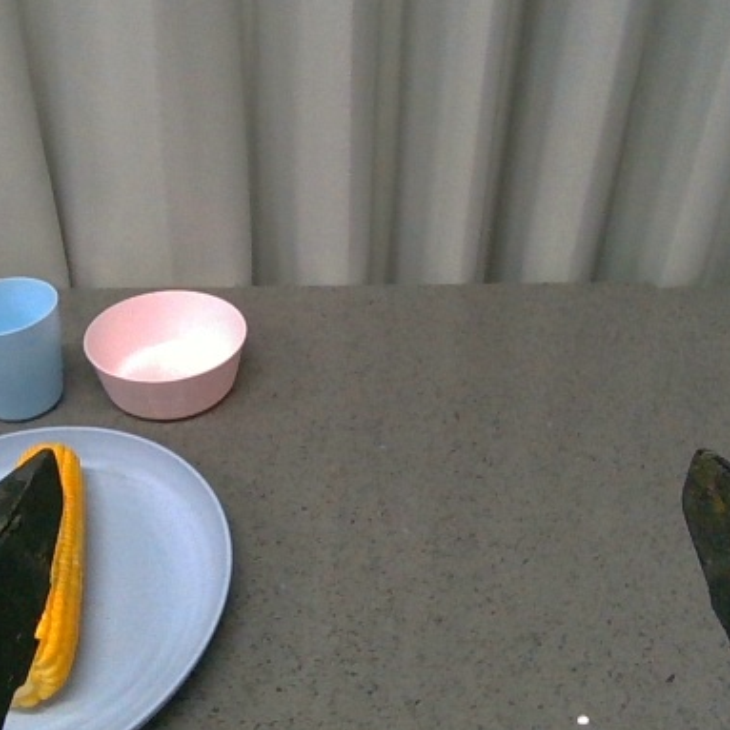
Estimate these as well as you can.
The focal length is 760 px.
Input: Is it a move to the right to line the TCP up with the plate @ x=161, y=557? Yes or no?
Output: no
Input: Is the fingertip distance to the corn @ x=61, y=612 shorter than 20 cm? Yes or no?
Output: no
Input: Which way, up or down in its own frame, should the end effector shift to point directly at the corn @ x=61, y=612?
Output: down
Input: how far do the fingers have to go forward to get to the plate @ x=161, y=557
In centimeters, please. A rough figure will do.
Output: 22
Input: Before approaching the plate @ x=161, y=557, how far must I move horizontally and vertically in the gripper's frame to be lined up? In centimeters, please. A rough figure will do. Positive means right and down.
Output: [-8, 27]
